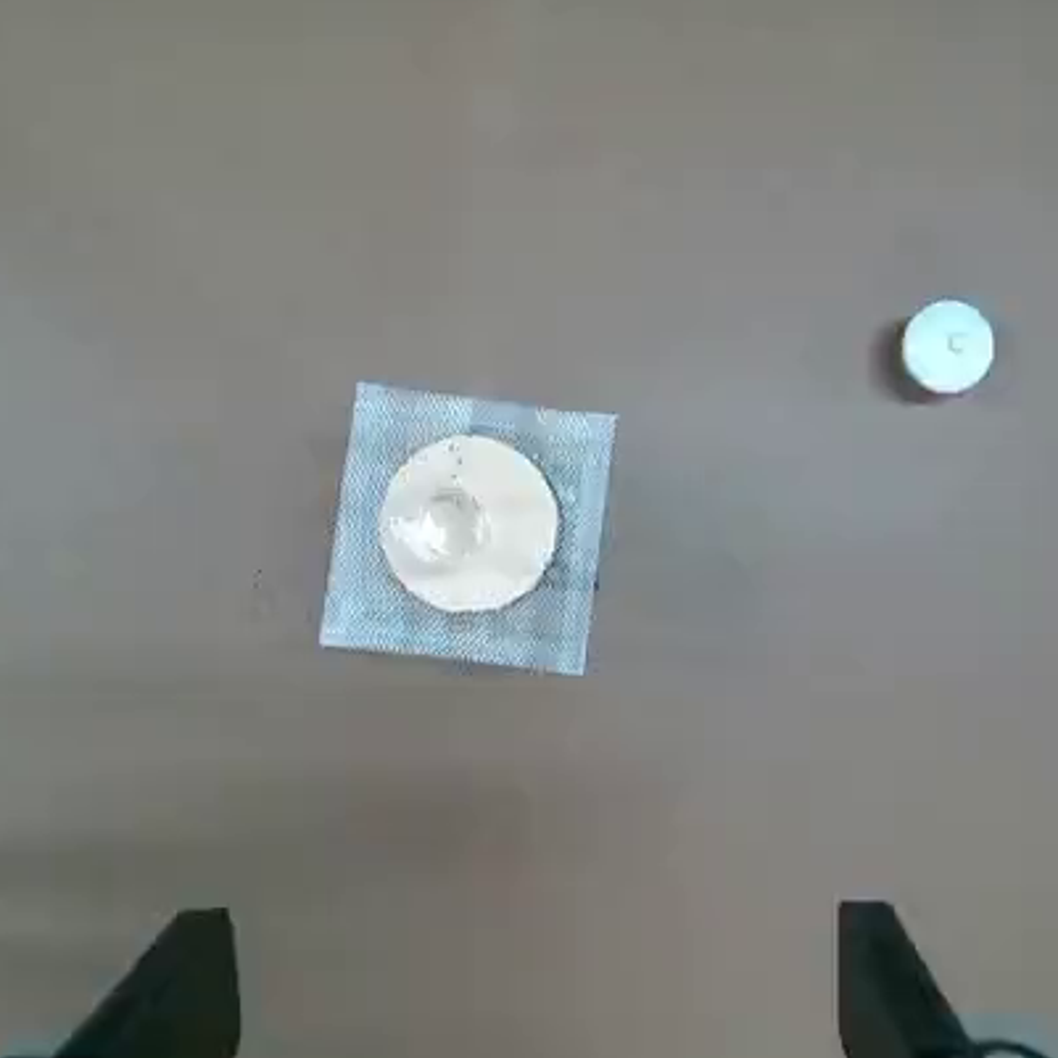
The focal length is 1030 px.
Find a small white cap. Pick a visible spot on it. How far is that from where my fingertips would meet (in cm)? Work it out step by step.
Where the fingertips would meet: pixel (546, 911), depth ~ 15.6 cm
Small white cap: pixel (948, 339), depth ~ 58.5 cm
Ahead = object depth - fingertip depth = 58.5 - 15.6 = 42.9 cm
Right of the fingertips ~ 20.7 cm
Down from the fingertips ~ -17.8 cm
Straight-line distance = sqrt(ahead**2 + right**2 + down**2) = sqrt(42.9**2 + 20.7**2 + (-17.8)**2) = 50.9 cm
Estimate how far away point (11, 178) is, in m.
0.616
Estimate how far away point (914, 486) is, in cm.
61.7
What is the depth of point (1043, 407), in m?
0.617
